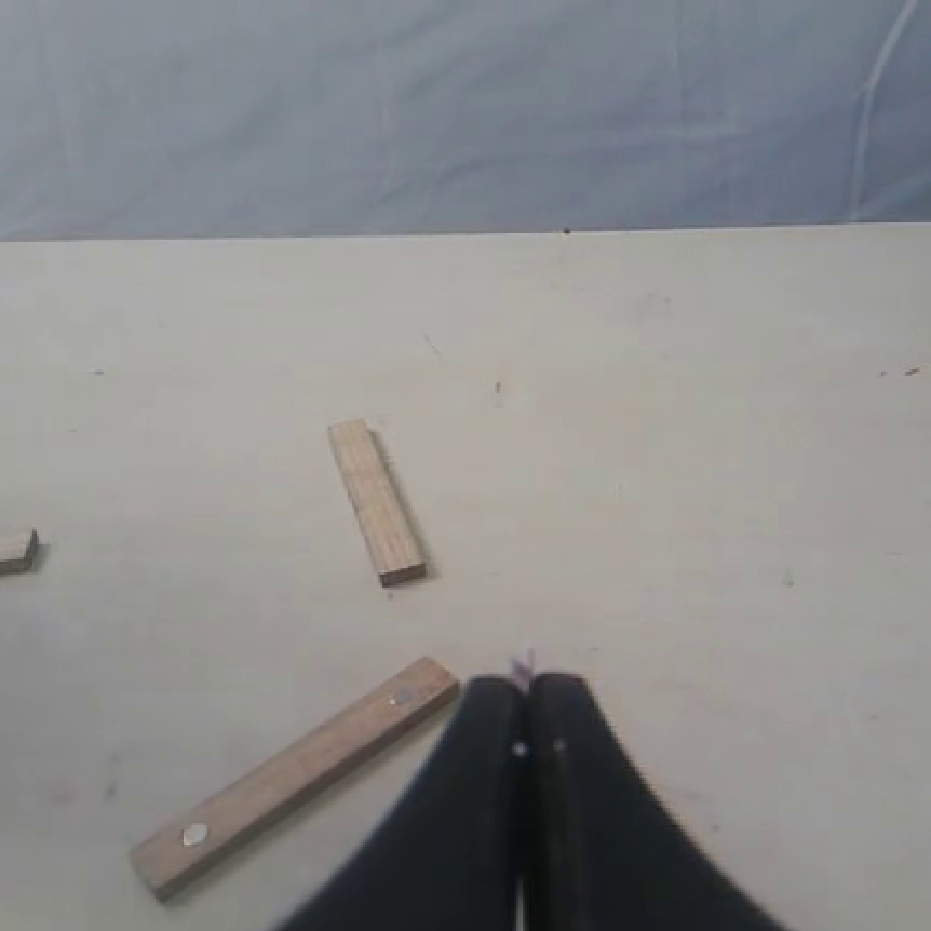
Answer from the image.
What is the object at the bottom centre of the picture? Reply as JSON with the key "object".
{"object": "dark gripper fingers"}
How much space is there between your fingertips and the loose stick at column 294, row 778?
Close to 0.230 m.
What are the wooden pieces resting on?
The wooden pieces are resting on a pale, flat tabletop.
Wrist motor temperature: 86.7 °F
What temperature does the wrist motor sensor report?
The wrist motor sensor reports 86.7 °F.
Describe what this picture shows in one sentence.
A dark gripper reaches over a pale work surface with a few flat wooden pieces on it, in front of a grey-blue sheet.
